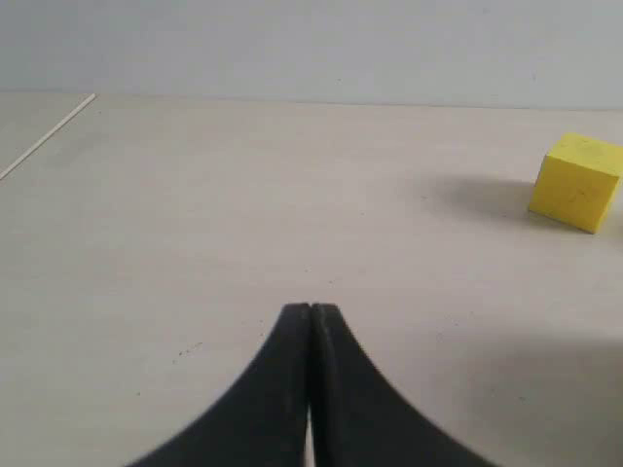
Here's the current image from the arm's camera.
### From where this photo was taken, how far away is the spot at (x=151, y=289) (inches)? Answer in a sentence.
Its depth is about 14.8 inches.

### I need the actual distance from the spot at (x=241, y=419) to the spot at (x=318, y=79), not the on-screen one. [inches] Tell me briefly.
About 24.5 inches apart.

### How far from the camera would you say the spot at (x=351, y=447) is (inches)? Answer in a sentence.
I'd say 2.4 inches.

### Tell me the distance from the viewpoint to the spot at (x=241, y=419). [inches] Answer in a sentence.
Its depth is about 2.7 inches.

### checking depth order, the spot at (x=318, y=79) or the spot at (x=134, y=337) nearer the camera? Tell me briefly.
The spot at (x=134, y=337).

